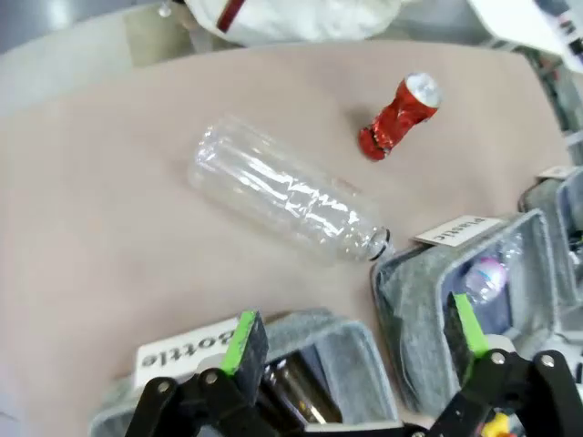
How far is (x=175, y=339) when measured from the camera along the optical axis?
310 millimetres

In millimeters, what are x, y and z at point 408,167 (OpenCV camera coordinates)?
(166, -80, 446)

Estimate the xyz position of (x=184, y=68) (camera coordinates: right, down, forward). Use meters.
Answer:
(-0.137, -0.197, 0.375)

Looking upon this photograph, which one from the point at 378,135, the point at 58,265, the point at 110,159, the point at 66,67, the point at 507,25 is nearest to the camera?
the point at 58,265

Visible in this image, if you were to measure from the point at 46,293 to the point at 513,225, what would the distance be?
0.56m

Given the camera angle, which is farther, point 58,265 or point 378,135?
point 378,135

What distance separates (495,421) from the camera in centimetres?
54.1

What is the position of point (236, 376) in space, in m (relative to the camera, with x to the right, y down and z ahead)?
(-0.018, 0.050, 0.098)

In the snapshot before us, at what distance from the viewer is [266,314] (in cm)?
35.3

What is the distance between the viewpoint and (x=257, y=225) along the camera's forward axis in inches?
14.44

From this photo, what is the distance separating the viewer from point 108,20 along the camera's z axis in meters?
1.19

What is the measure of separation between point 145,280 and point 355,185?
0.902ft

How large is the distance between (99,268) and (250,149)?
202 millimetres

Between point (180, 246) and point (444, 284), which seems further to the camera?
point (444, 284)

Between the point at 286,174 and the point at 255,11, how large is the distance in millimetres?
307

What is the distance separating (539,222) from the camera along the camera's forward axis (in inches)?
15.77

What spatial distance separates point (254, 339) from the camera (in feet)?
0.41

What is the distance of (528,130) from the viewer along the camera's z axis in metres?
0.58

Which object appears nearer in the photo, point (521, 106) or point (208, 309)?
point (208, 309)

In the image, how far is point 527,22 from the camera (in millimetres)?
766

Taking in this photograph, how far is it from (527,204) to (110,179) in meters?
0.65

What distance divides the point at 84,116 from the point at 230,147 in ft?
0.66

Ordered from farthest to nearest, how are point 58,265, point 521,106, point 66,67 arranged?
point 66,67, point 521,106, point 58,265
